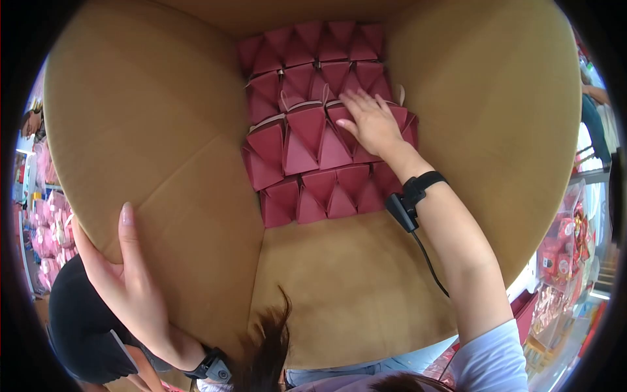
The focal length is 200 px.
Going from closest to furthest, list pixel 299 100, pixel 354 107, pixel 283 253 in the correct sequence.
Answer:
pixel 354 107 → pixel 283 253 → pixel 299 100

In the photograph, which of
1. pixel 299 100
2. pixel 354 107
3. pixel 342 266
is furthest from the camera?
pixel 299 100

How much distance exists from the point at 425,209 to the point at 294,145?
0.993 feet

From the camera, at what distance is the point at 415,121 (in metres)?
0.398

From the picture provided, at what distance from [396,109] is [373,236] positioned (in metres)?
0.298

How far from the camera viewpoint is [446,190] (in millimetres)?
230

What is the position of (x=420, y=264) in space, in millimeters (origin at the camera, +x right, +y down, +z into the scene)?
(200, 134, 349)

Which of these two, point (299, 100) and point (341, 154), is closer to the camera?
point (341, 154)

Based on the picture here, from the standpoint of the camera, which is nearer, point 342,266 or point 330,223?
point 342,266

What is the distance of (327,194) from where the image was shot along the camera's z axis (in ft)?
1.625

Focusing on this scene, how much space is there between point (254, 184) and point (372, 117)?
29.8 centimetres

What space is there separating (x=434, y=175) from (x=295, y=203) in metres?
0.336

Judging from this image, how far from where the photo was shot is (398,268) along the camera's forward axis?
35.8cm

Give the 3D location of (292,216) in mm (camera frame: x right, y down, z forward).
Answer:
(-71, 49, 518)

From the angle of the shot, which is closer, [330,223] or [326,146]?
[326,146]

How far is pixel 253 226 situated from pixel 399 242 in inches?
13.05

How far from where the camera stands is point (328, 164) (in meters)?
0.448

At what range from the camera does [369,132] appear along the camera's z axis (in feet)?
1.069

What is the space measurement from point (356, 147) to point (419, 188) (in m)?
0.216

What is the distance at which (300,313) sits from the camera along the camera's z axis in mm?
319

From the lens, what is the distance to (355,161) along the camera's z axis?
445 mm

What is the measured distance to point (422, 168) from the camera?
0.260 metres

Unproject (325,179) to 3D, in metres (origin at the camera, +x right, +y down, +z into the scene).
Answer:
(0.013, -0.042, 0.468)
